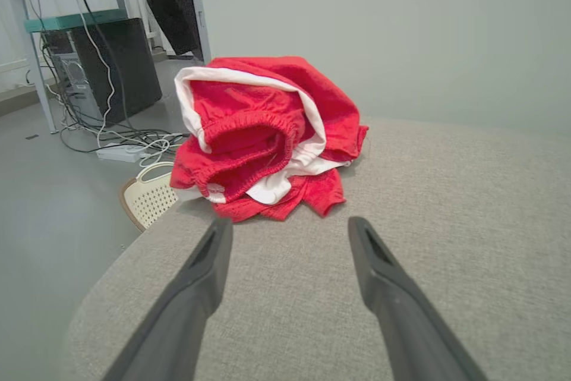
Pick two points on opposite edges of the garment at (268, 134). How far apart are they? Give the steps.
True size ≈ 15.8 cm
Endpoints: (268, 57), (268, 216)
Apparent size = 216 − 57 = 159 px
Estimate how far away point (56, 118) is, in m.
1.405
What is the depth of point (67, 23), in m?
1.005
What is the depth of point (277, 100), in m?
0.261
